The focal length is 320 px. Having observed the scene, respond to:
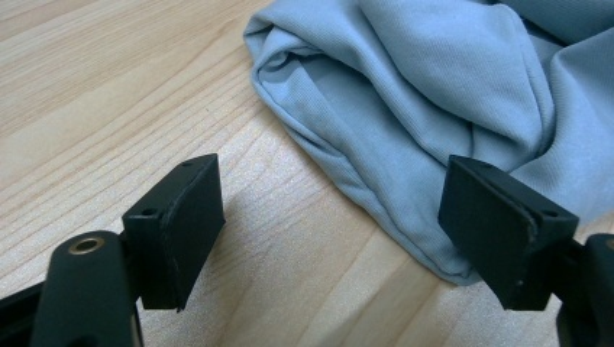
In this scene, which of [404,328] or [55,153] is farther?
[55,153]

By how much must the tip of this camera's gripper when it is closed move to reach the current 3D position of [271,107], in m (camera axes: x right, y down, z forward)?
(-0.023, -0.027, 0.006)

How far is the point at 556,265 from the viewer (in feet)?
0.199

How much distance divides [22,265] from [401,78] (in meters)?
0.131

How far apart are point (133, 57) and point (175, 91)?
0.030 metres

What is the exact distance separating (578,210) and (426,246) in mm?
44

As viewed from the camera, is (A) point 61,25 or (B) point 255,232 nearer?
(B) point 255,232

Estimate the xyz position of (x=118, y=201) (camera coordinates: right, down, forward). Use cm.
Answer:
(-6.5, 1.0, 10.7)

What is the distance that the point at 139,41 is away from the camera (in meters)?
0.143

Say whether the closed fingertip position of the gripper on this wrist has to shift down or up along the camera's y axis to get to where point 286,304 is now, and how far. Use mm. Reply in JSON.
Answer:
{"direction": "down", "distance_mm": 37}

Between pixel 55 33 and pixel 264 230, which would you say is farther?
pixel 55 33

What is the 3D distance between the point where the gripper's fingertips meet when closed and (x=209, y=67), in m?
0.075

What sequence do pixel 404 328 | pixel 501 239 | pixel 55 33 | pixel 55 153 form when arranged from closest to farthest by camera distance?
pixel 501 239, pixel 404 328, pixel 55 153, pixel 55 33

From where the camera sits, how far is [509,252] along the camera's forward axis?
6.6 centimetres

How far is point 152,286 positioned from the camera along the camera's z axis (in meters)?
0.064

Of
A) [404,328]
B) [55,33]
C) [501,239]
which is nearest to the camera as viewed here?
[501,239]

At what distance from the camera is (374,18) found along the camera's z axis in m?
0.097

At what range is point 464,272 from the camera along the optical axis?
9.4 cm

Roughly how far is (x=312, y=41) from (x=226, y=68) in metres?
0.049

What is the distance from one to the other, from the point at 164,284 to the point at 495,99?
0.095 metres

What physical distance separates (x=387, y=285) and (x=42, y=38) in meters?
0.181

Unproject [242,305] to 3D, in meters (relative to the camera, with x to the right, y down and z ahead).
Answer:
(-0.019, 0.039, 0.092)

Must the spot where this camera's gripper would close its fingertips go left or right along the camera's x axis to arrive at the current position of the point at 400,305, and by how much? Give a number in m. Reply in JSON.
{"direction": "right", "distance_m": 0.018}

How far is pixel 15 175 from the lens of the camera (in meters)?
0.111

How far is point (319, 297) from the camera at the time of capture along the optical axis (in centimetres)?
9.3

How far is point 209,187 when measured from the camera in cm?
8.2

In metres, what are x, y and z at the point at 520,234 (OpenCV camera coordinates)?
(0.043, 0.012, 0.063)
